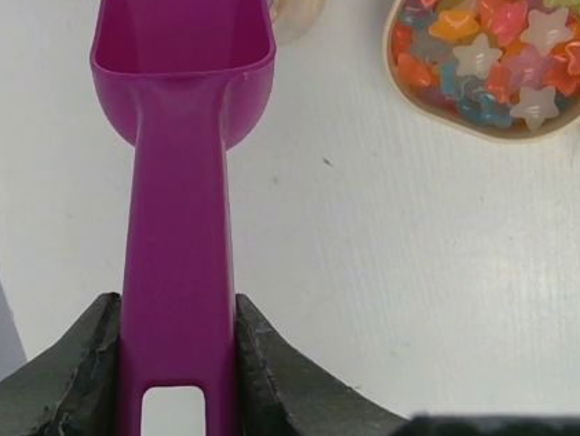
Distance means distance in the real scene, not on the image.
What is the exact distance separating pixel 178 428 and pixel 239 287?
32.9cm

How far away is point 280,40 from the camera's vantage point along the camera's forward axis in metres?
0.35

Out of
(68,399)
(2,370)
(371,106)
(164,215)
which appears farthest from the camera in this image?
(2,370)

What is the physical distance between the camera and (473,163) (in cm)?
36.0

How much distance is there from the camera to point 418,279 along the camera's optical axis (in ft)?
1.28

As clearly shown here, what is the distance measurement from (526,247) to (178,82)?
270 mm

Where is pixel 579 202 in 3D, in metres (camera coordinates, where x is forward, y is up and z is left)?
(0.353, 0.008, -0.154)

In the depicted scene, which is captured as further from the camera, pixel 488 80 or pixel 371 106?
pixel 371 106

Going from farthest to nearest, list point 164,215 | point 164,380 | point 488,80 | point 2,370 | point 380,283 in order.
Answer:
point 2,370 → point 380,283 → point 488,80 → point 164,215 → point 164,380

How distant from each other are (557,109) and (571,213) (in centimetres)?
7.1

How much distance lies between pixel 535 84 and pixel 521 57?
0.048 ft

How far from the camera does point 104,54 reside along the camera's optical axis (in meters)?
0.19

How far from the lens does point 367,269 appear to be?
396 millimetres

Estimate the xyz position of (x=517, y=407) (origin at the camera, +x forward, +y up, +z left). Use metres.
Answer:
(0.401, -0.119, -0.140)

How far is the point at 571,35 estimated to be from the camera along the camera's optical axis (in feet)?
0.99

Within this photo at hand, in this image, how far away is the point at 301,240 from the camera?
1.318 ft

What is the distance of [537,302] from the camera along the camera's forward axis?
0.38 meters

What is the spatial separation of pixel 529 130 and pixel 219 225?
0.769ft

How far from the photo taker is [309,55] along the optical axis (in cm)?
36.2

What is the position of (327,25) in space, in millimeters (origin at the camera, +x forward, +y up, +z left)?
(354, 110, -20)

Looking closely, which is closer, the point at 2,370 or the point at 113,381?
the point at 113,381

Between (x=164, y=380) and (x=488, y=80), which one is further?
(x=488, y=80)

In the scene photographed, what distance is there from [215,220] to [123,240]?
1.090 ft
